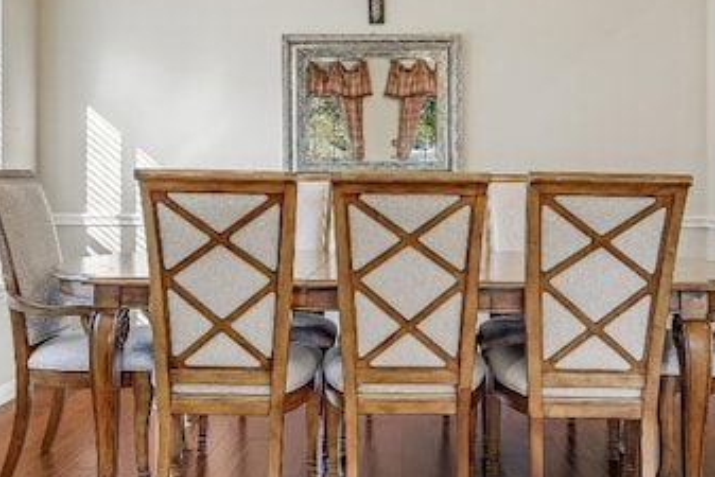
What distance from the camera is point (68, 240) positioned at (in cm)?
430

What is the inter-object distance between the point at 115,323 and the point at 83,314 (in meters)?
0.19

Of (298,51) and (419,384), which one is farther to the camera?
(298,51)

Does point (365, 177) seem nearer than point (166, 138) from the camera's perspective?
Yes

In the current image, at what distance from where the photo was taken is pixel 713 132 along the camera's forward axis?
12.8 feet

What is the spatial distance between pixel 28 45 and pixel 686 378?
3570 mm

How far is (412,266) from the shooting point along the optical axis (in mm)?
2152

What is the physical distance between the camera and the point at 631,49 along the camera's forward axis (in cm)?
398

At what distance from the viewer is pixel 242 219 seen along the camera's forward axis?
2147 mm

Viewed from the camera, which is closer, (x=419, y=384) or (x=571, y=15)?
(x=419, y=384)

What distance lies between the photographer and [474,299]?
2.17 metres

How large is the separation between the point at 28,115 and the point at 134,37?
0.69 metres

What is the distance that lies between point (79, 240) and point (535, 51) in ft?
8.73

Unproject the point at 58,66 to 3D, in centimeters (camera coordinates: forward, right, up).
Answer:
(423, -161, 94)

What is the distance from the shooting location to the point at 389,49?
4.06 metres

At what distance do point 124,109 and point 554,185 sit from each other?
286 cm

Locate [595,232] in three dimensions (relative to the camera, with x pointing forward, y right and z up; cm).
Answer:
(210, 66, 2)

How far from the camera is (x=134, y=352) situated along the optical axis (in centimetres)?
258

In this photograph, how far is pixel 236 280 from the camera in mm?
2215

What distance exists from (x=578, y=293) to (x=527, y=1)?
7.70 ft

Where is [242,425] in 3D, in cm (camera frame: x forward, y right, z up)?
(339, -48, -79)
